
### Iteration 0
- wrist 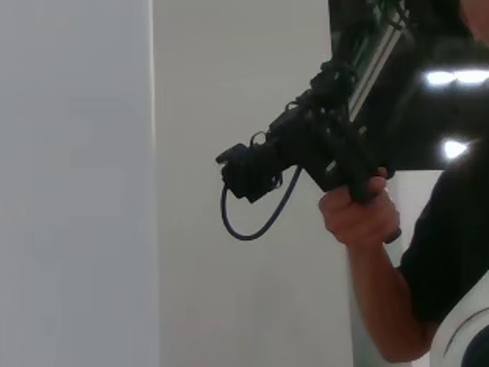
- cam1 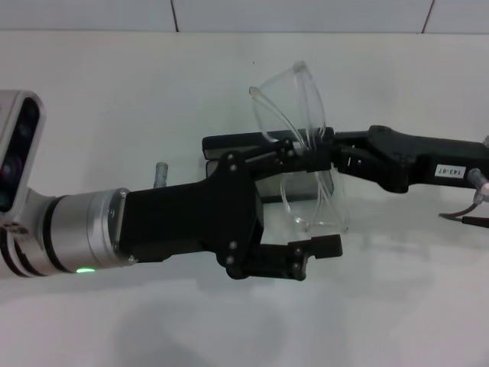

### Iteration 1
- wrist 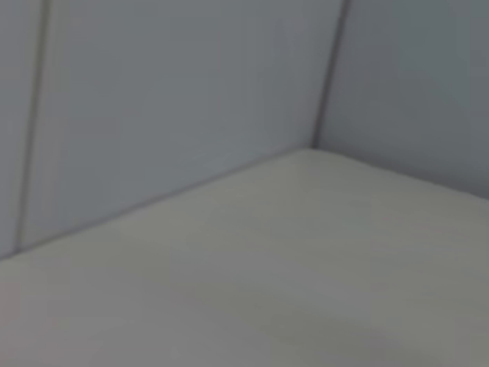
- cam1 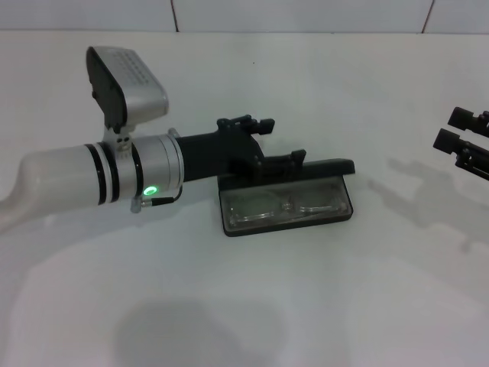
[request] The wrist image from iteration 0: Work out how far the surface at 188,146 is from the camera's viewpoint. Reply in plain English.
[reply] Maybe 2.15 metres.
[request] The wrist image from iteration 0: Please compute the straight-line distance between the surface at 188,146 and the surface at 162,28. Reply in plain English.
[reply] Straight line: 0.29 metres.
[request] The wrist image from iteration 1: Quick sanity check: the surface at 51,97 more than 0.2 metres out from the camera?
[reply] yep
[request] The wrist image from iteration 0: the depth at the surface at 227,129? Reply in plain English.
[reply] That's 2.16 metres.
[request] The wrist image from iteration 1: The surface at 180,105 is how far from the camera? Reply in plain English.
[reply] The depth is 0.60 metres.
